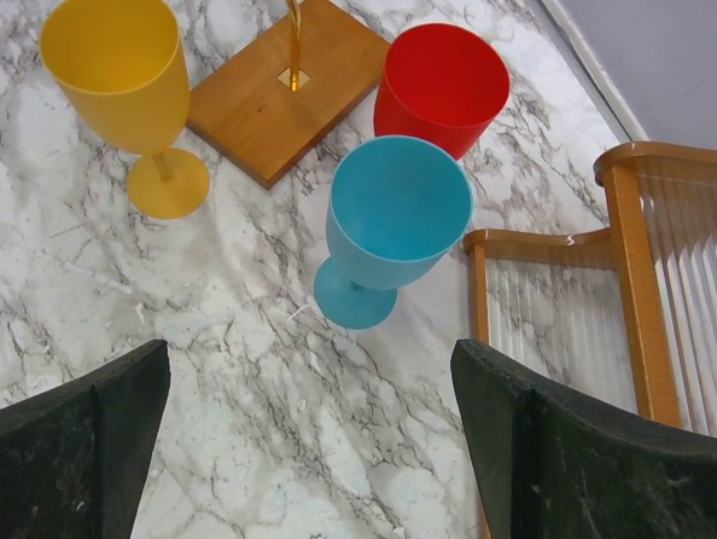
What is the fingertip distance to the blue plastic goblet, in cm? Answer: 19.7 cm.
